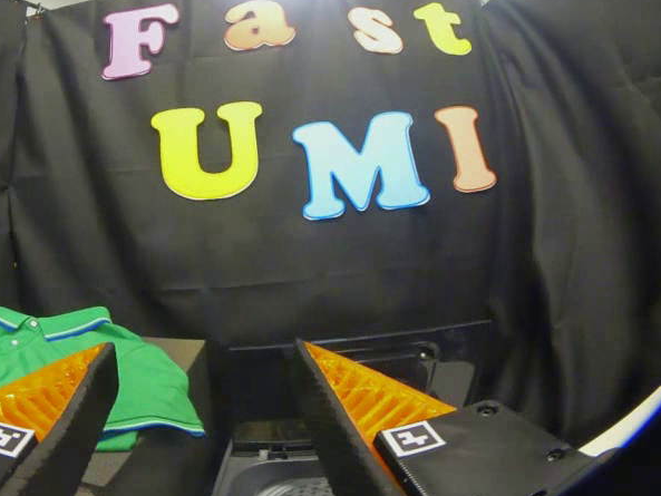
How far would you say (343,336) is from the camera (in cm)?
102.1

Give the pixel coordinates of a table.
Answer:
(173, 351)

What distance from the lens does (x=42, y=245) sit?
2.637ft

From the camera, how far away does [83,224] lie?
851mm

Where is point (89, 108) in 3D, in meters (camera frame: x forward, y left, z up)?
(0.831, 0.692, 0.474)

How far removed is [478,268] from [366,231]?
398 millimetres

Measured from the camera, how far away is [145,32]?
34.76 inches

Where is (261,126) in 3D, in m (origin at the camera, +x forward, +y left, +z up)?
(0.979, 0.185, 0.398)

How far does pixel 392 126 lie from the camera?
3.322 ft

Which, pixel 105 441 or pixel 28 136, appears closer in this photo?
pixel 105 441

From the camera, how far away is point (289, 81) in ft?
3.232

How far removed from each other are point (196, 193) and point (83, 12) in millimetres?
911

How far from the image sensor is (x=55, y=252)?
82.8 centimetres

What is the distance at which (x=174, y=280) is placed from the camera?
0.949 meters

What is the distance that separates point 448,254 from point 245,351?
0.770 m

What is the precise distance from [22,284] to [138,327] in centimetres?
38.7

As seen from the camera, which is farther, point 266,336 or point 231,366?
point 266,336

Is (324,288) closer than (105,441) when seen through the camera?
No
